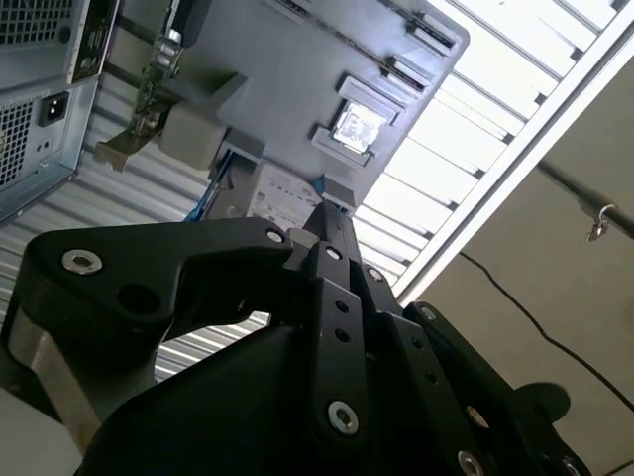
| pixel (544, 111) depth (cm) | 34.2 |
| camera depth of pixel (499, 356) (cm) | 166.9 |
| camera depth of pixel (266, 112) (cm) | 33.7 |
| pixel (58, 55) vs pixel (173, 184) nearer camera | pixel (58, 55) |
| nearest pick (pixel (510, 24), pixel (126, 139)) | pixel (126, 139) |
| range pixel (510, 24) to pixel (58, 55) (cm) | 33.0 |
